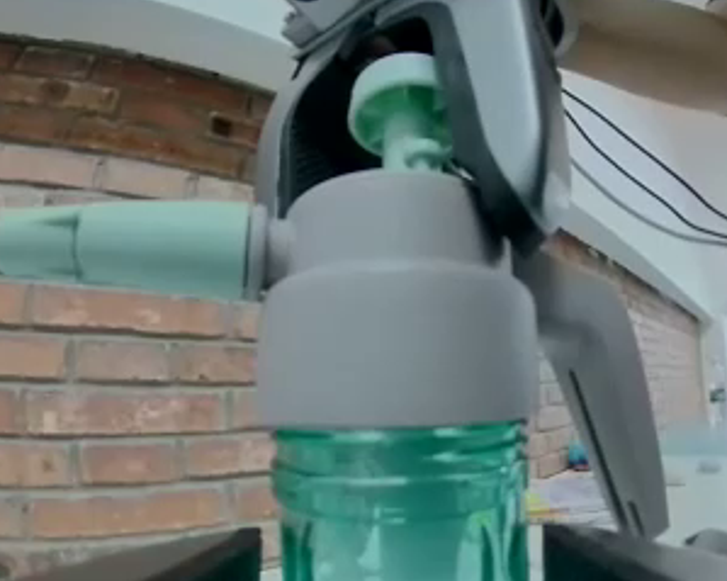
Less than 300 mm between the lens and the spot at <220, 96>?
No.
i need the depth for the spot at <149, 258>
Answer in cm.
7.3 cm.
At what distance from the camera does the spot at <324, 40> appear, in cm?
13.9 cm.
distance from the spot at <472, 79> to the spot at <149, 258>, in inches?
3.1 in.
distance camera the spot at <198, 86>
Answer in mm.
538 mm.
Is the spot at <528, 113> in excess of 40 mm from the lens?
Yes.
